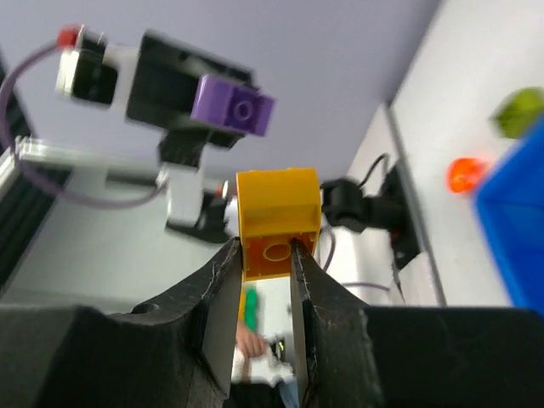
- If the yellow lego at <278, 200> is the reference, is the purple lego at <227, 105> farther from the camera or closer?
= farther
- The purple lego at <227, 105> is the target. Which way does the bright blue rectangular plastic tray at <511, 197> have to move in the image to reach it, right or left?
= left
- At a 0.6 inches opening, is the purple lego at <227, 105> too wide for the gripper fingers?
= Yes.
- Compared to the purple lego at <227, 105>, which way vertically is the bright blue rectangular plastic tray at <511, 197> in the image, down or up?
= down
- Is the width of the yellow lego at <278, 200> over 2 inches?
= No.
